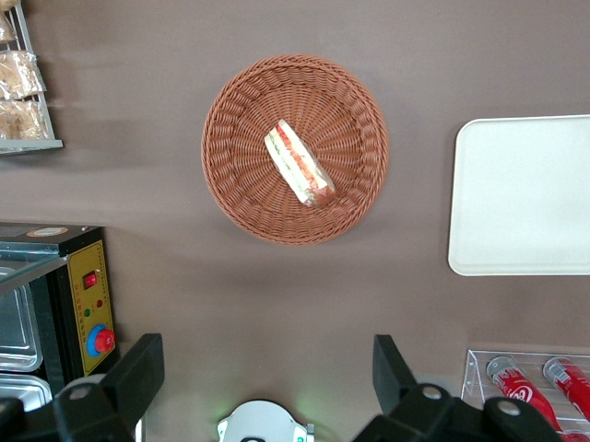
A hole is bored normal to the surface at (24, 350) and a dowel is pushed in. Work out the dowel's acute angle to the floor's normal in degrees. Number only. 3
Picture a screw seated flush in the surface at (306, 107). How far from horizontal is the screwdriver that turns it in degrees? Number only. 88
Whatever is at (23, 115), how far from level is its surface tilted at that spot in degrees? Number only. 20
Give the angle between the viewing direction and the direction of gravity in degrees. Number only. 15
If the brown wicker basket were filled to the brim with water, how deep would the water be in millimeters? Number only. 44
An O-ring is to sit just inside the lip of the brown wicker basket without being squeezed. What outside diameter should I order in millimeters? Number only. 275
